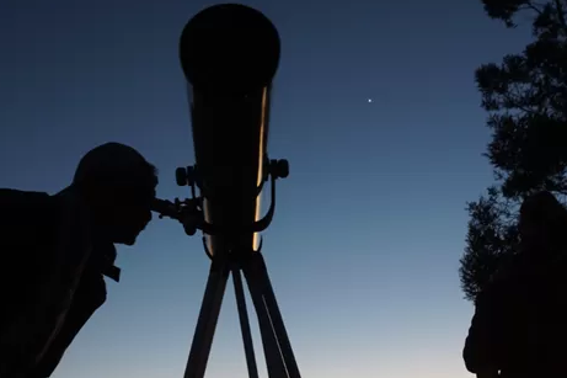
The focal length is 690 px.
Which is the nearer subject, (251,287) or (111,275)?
(111,275)

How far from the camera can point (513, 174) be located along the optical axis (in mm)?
15870

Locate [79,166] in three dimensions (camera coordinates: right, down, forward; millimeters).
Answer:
(-771, -83, 2572)

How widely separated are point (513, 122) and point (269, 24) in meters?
13.8

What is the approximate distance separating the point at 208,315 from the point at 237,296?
42 cm

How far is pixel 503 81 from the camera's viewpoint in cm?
1707

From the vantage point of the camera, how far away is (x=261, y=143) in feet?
14.8

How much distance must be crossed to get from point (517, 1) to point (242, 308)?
13452 millimetres

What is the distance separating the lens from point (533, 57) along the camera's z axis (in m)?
16.5

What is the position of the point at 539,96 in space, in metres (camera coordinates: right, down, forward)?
(5.91, -2.13, 16.49)

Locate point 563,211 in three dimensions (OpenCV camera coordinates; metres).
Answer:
(1.27, 0.10, 3.23)

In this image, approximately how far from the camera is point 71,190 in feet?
8.03

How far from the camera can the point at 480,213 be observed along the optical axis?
52.0 ft

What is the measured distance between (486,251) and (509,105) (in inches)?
151

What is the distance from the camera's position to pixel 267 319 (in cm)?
611

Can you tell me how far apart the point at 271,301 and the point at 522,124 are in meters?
11.8

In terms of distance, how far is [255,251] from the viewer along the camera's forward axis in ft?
20.7

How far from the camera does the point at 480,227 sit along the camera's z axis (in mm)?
15720

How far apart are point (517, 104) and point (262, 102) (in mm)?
13940
